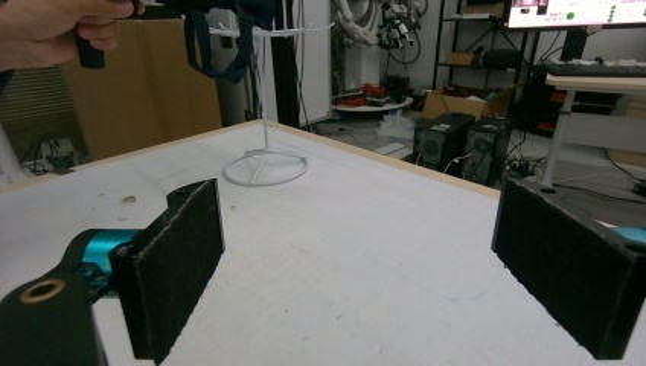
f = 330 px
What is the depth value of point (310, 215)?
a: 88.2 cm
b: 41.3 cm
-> b
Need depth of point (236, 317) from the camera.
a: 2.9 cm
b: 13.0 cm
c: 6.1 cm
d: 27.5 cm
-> d
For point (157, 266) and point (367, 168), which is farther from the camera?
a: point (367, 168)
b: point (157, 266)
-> a
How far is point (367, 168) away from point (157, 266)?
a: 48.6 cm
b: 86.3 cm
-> a
